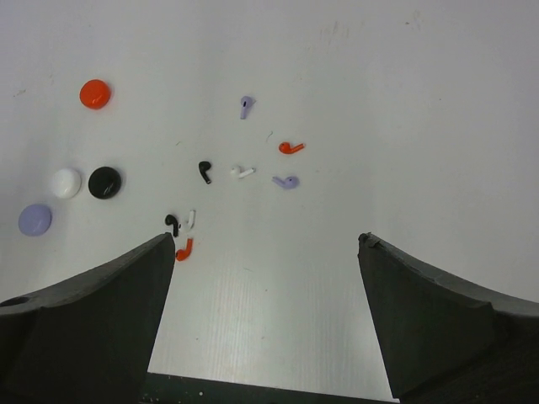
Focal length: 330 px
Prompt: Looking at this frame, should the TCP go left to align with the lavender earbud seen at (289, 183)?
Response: nope

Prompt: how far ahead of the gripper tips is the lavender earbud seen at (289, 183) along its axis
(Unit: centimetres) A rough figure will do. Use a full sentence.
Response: The approach depth from the fingertips to the lavender earbud seen at (289, 183) is about 20 centimeters.

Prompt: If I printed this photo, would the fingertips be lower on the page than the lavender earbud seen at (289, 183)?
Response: Yep.

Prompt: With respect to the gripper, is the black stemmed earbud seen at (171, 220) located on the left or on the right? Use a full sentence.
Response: Compared with the jaws, the black stemmed earbud seen at (171, 220) is off to the left.

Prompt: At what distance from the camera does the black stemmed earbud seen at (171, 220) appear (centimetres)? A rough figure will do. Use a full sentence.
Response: Measured from the camera, the black stemmed earbud seen at (171, 220) is 44 centimeters away.

